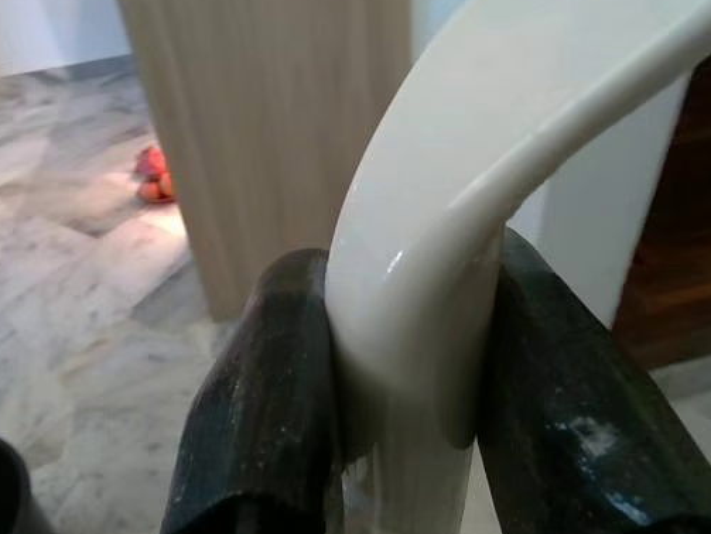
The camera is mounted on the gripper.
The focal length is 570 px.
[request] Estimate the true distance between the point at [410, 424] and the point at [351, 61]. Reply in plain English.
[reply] They're about 0.941 m apart.
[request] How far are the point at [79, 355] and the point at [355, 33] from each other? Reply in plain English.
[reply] It's about 0.838 m.
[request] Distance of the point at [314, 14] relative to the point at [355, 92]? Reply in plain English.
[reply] Close to 0.143 m.
